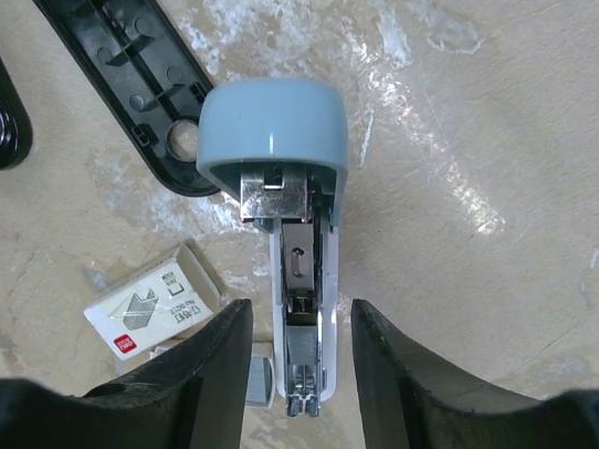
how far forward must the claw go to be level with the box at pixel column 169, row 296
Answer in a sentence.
Only counting the approach direction, the box at pixel column 169, row 296 is forward of the fingertip plane by 2.6 cm.
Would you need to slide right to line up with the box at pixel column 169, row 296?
No.
